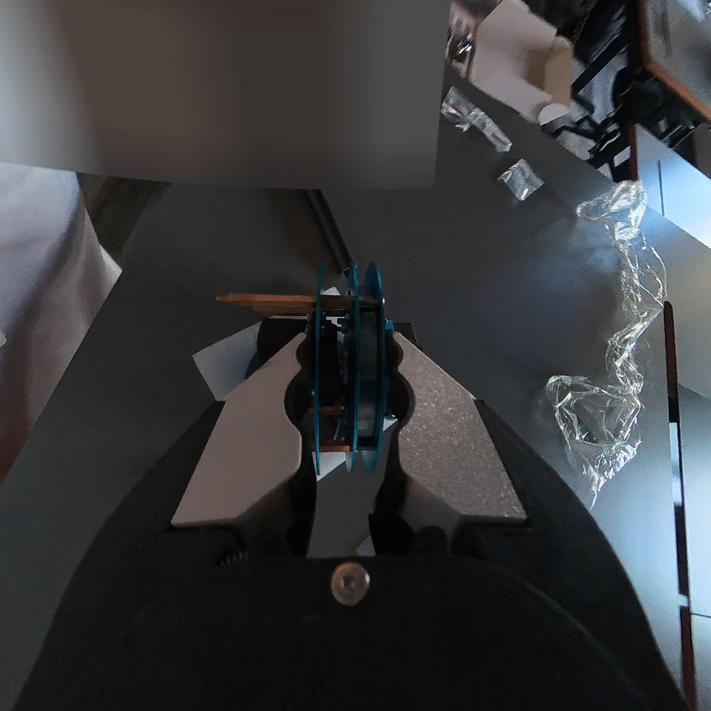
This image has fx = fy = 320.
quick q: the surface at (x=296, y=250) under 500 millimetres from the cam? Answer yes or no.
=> Yes.
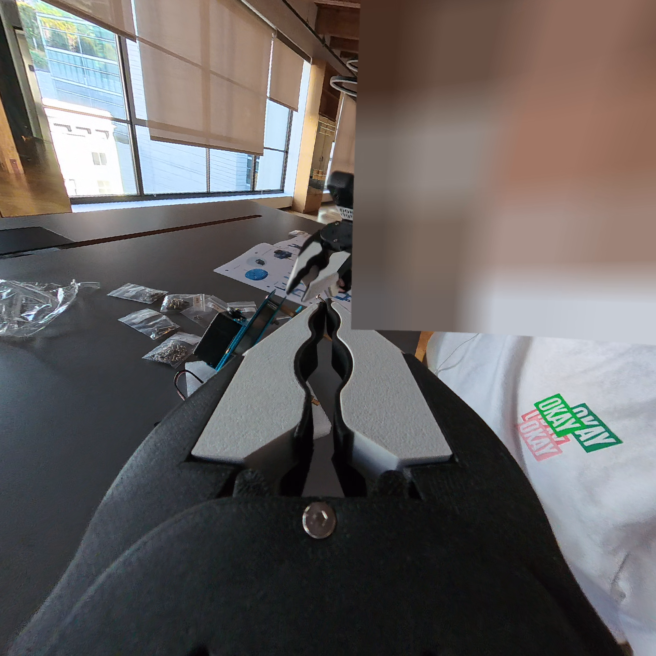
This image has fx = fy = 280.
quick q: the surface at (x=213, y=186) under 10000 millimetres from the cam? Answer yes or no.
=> Yes.
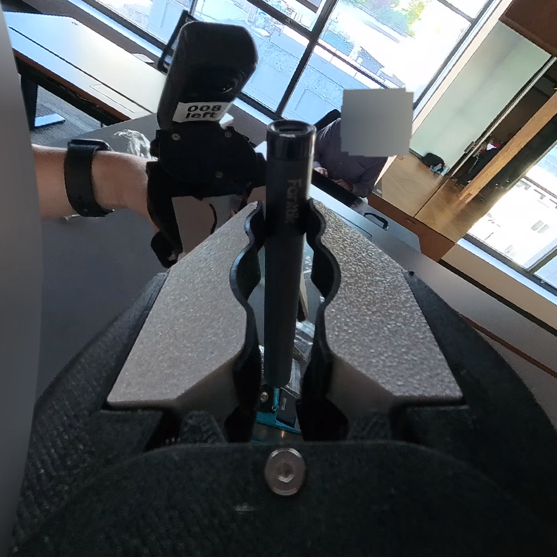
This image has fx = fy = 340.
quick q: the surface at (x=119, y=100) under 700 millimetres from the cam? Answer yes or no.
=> No.
